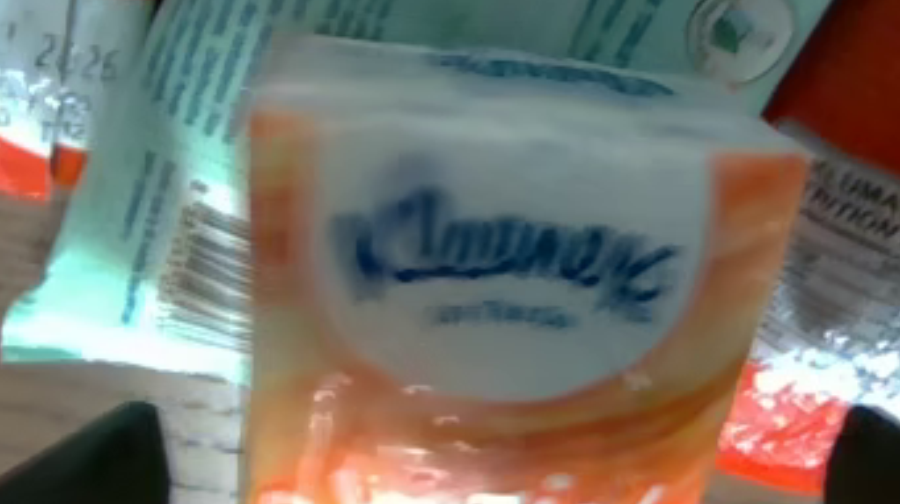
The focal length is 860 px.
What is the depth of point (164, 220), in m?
0.104
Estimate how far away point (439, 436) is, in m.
0.080
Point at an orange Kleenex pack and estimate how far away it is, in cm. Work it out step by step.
Pixel: (521, 209)
Opposite edges: (256, 328), (750, 336)
Size in the image = sqrt((750 - 256)^2 + (336 - 328)^2) = 494 px
Physical size ≈ 4.6 cm
Distance from the camera = focal length * physical size / size in the image = 860 * 4.6 / 494 = 8.0 cm
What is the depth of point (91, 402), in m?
0.136
